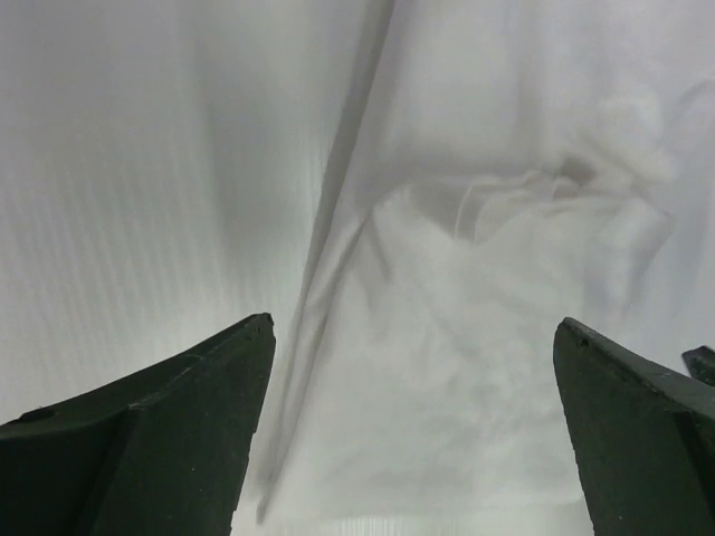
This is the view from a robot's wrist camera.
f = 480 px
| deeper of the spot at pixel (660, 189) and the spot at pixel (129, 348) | the spot at pixel (660, 189) |
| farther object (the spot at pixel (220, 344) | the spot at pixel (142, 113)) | the spot at pixel (142, 113) |
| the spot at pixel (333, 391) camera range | 24.9cm |
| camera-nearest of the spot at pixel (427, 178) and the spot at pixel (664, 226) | the spot at pixel (427, 178) |
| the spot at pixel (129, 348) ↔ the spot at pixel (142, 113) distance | 9.3cm |
